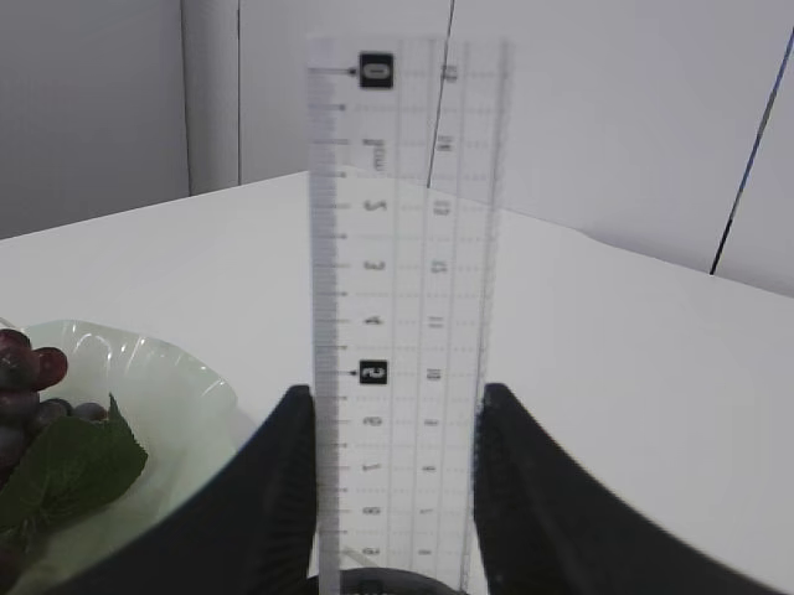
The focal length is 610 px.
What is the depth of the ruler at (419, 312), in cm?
10.7
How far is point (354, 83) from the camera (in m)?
0.09
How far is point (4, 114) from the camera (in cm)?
88.9
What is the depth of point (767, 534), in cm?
34.9
